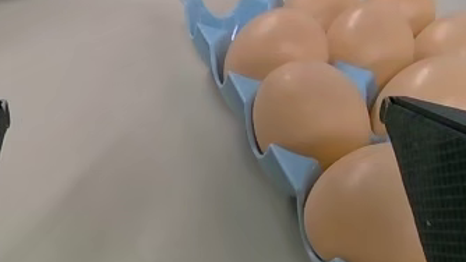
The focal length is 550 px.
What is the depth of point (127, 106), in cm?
25.9
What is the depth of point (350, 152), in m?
0.19
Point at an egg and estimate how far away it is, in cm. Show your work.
Pixel: (310, 112)
Opposite edges: (257, 95), (369, 129)
Size in pixels = sqrt((369 - 257)^2 + (129 - 95)^2) = 117 px
True size ≈ 4.2 cm
Depth = focal length * true size / size in pixels = 550 * 4.2 / 117 = 19.7 cm
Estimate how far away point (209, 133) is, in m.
0.25
